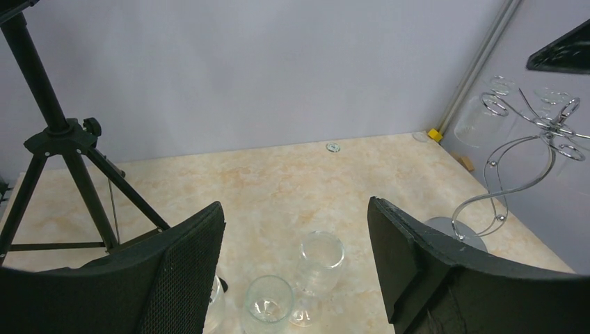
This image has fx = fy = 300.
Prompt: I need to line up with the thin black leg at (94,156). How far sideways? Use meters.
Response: left by 0.253

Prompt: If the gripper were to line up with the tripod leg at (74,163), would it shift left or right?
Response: left

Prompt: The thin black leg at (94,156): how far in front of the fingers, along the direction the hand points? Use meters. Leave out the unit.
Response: 0.165

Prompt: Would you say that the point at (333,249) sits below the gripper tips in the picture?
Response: yes

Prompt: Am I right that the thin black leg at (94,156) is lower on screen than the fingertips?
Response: no

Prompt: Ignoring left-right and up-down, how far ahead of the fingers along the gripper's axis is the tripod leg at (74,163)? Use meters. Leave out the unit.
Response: 0.164

